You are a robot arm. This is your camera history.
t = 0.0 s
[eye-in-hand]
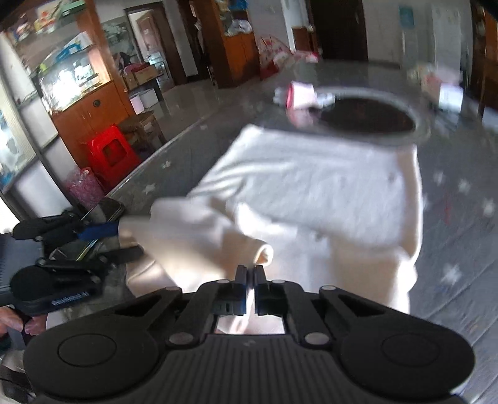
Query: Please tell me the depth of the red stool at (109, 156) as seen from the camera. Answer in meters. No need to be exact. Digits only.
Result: 1.5
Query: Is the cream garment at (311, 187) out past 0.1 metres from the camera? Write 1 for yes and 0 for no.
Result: 1
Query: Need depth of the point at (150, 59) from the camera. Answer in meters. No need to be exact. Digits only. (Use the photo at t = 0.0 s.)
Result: 3.6
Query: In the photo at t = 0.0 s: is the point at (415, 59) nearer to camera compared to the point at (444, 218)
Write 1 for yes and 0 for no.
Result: 0
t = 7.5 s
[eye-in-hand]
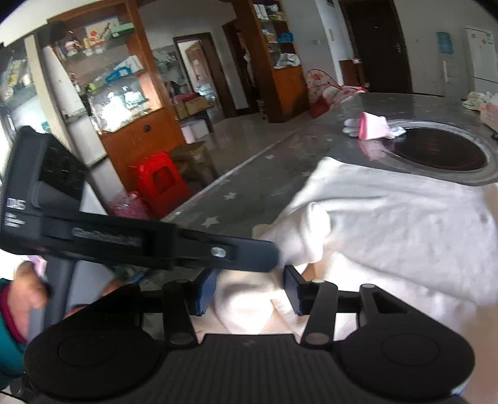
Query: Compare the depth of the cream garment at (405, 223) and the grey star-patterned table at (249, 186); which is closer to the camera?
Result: cream garment
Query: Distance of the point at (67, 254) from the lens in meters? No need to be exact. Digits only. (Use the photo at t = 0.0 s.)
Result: 0.3
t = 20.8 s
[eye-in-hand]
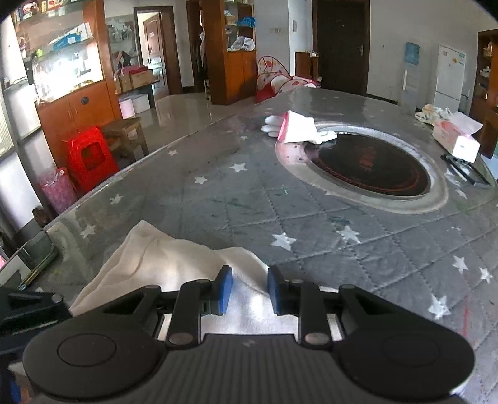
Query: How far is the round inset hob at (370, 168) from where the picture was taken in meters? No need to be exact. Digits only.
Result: 0.3
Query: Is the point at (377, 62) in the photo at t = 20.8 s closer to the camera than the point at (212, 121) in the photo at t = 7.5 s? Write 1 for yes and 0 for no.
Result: 1
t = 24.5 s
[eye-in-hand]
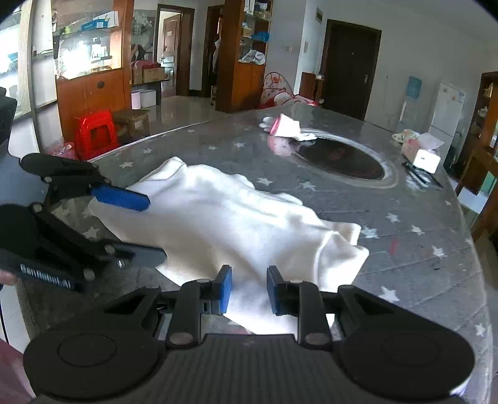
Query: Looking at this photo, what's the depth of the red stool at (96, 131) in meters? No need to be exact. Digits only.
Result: 1.4
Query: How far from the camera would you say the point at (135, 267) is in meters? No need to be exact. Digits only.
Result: 0.2
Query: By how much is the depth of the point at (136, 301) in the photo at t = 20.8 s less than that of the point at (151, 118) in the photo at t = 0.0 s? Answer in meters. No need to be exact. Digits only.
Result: 1.7
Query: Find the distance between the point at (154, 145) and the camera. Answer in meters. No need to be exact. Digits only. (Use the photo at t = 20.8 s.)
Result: 2.2
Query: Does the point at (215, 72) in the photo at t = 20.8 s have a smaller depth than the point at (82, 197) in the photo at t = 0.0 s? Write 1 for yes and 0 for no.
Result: 0
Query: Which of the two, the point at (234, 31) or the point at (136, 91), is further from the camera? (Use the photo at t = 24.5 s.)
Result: point at (136, 91)
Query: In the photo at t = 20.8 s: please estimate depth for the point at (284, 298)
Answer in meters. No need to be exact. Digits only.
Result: 0.1
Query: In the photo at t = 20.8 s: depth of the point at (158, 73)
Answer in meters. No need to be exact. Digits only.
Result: 3.7
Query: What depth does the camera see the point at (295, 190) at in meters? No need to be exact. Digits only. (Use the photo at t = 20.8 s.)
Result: 0.3
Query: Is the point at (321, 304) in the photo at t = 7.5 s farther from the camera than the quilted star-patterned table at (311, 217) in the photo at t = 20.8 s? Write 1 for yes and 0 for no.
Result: 0
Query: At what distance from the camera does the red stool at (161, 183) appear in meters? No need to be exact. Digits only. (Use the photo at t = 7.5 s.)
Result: 1.7
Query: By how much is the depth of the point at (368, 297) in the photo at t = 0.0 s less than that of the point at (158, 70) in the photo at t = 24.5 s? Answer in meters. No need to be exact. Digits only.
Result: 3.1
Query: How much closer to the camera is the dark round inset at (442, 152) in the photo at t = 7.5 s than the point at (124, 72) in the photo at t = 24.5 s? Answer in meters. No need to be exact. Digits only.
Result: 1.3
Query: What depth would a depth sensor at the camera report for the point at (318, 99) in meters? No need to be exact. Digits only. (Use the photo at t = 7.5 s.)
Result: 3.0
